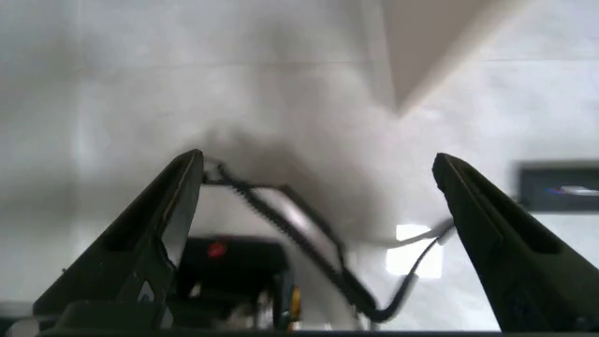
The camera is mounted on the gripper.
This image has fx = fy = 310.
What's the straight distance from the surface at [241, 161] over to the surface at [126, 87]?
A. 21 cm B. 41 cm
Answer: B
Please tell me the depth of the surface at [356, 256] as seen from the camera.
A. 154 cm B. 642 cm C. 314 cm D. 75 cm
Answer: D
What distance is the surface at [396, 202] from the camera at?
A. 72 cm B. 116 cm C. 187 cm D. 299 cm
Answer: A
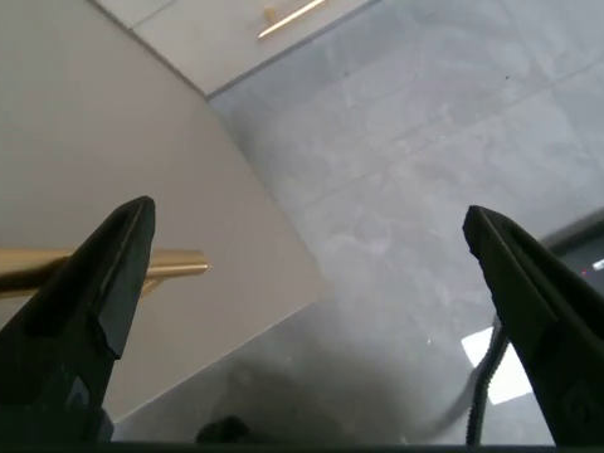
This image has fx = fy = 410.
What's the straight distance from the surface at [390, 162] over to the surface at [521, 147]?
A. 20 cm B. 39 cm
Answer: A
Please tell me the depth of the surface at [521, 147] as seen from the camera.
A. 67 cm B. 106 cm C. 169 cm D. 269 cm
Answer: A
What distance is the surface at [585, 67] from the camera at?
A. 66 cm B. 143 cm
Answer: A
